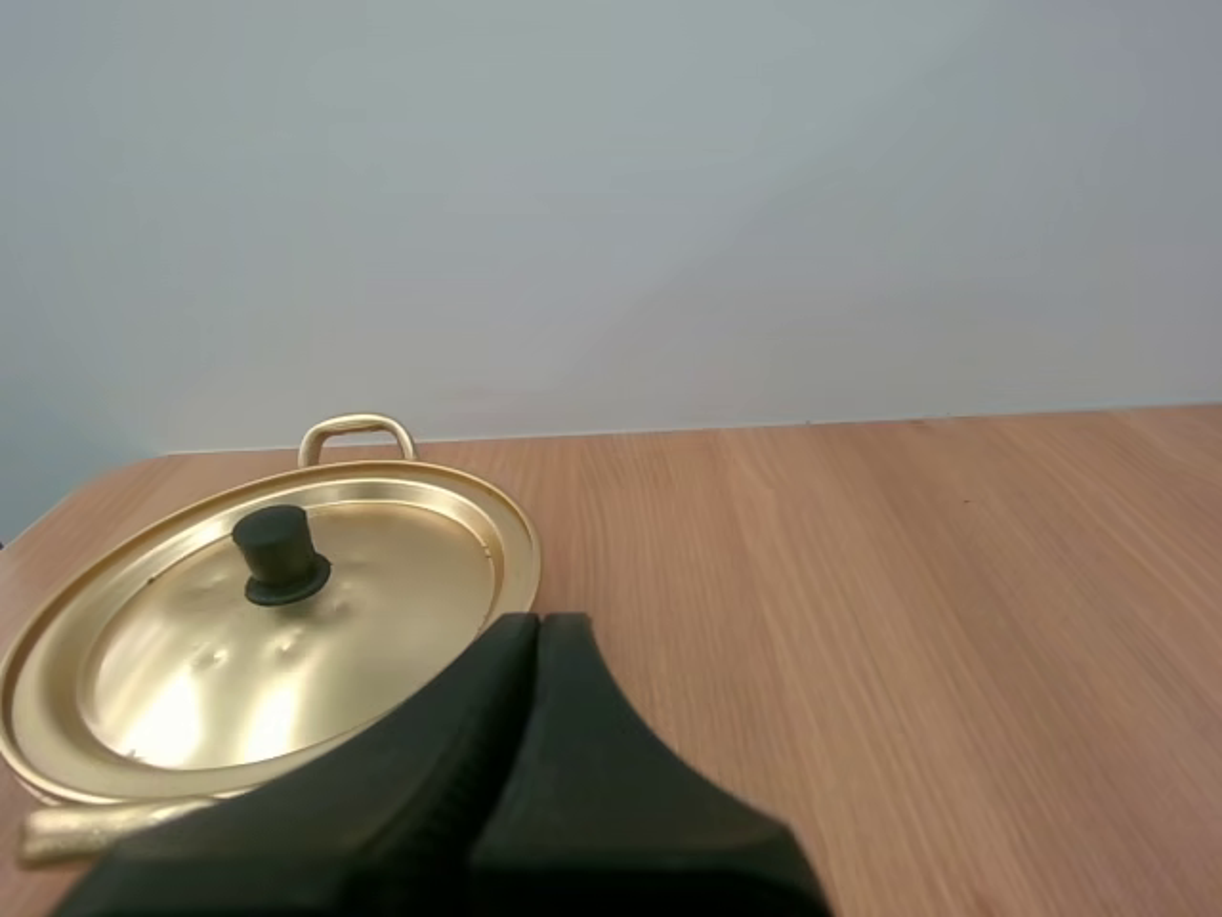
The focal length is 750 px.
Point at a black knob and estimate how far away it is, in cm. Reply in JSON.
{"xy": [281, 556], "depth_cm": 23.3}
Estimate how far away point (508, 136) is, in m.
0.407
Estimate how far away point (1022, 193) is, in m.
0.429
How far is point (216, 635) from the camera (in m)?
0.231
